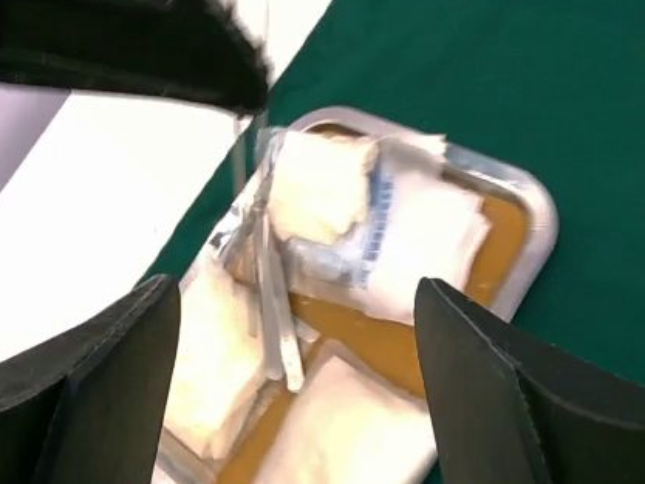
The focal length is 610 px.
Which way is the tray at (518, 206) from the gripper, left or right? Right!
What is the remaining forward travel for the fingers to reach the tray at (518, 206)? Round it. 0.13 m or so.
